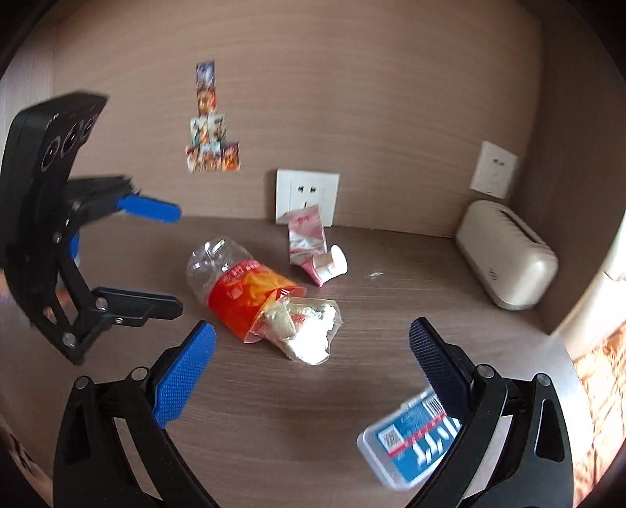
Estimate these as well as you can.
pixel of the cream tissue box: <505, 253>
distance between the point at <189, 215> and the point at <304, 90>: 10.5 inches
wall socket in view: yep
